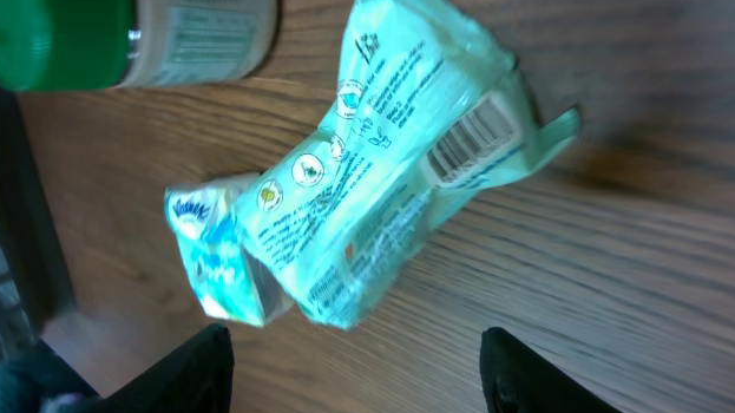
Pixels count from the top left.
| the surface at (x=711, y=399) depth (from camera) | 117 millimeters |
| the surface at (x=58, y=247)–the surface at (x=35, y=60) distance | 385 millimeters |
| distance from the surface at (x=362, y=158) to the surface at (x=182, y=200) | 110 millimeters |
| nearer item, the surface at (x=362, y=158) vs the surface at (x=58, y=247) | the surface at (x=362, y=158) |
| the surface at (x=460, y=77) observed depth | 107 millimeters |
